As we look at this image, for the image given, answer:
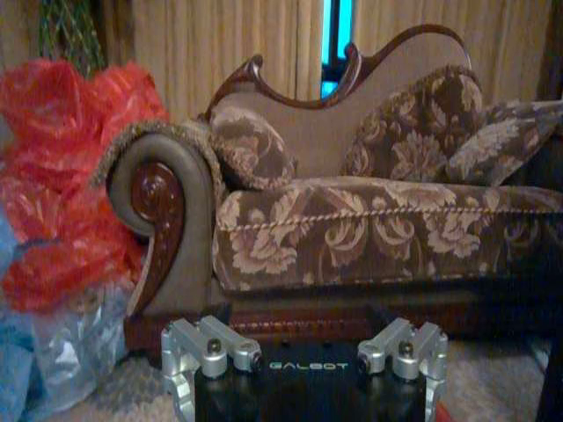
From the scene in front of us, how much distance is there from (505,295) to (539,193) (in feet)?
0.996

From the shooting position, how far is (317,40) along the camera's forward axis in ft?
7.148

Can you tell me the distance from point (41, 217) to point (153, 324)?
558 mm

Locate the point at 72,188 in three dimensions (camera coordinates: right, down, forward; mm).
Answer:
(-811, -72, 1078)

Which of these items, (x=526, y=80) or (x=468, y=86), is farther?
(x=526, y=80)

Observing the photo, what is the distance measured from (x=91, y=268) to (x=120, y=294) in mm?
107

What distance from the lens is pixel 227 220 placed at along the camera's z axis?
849 millimetres

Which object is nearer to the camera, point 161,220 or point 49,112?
point 161,220

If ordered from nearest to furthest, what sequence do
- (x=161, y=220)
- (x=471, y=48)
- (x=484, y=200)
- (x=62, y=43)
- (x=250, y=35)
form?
(x=161, y=220) < (x=484, y=200) < (x=62, y=43) < (x=250, y=35) < (x=471, y=48)

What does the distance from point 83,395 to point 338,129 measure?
149.4 cm

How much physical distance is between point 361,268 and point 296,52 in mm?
1690

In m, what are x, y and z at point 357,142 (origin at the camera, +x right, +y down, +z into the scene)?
(0.385, -0.287, 1.533)

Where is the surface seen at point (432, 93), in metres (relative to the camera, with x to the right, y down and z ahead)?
(0.807, -0.497, 1.565)

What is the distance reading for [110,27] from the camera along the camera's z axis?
203.8 centimetres

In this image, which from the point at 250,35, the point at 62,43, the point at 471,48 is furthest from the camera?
the point at 471,48

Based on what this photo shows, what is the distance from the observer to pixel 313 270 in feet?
2.833

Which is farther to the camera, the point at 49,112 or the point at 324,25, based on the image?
the point at 324,25

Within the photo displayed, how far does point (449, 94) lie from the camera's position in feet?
5.180

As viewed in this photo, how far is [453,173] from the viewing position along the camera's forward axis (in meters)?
1.405

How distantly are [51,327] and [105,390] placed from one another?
0.214 m

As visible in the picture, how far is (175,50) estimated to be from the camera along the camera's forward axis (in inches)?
83.06

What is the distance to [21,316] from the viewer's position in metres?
0.812

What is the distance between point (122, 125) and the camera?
1.105 meters
